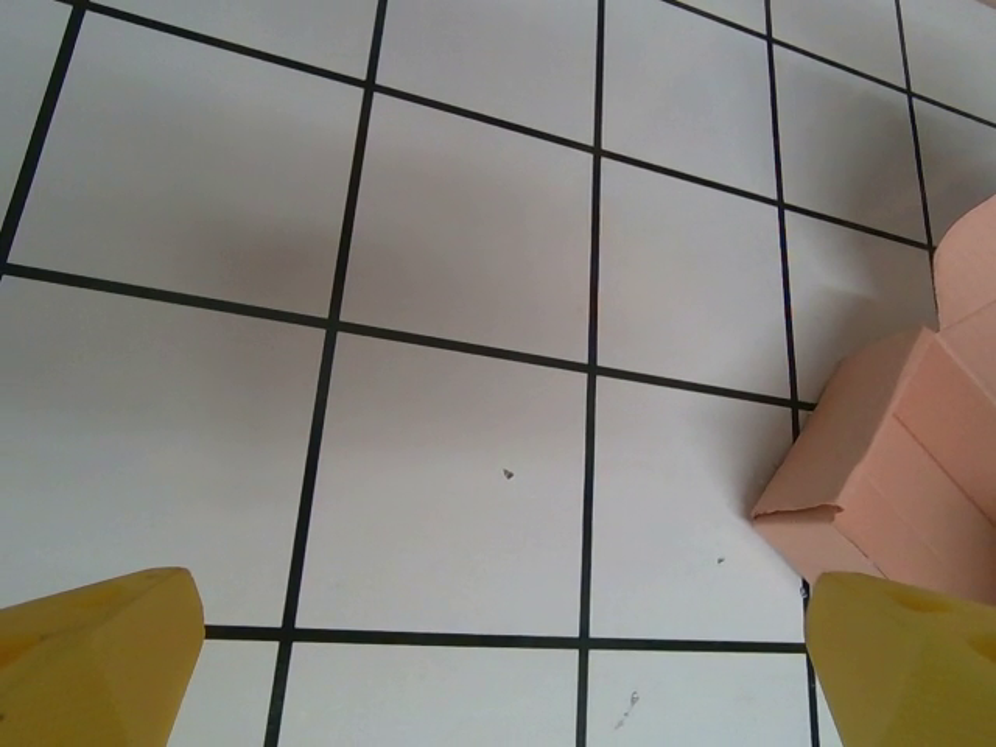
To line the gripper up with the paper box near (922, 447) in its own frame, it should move 7.3 inches right and 2.9 inches down.
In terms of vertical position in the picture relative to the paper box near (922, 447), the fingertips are further down.
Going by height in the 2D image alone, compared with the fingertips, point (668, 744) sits lower.
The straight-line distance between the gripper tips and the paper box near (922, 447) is 10.1 inches.
